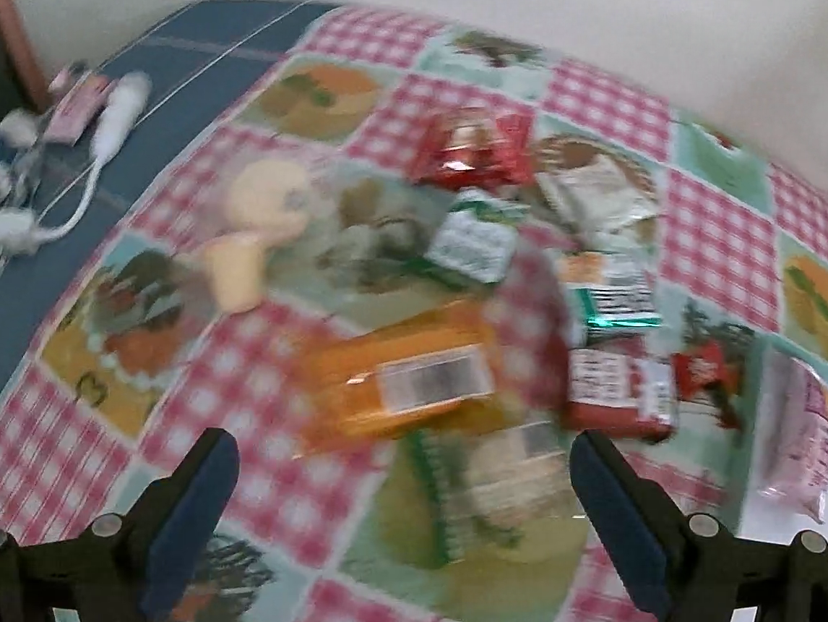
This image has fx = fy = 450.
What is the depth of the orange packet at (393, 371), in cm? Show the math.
Actual size ≈ 4.7 cm
Edges: (382, 328), (408, 427)
Size in the image = √((408 − 382)² + (427 − 328)²) = 102 px
Depth = focal length × actual size / size in the image = 450 × 4.7 / 102 = 20.7 cm
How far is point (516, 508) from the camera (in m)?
0.184
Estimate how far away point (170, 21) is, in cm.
47.8
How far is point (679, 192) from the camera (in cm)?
30.4
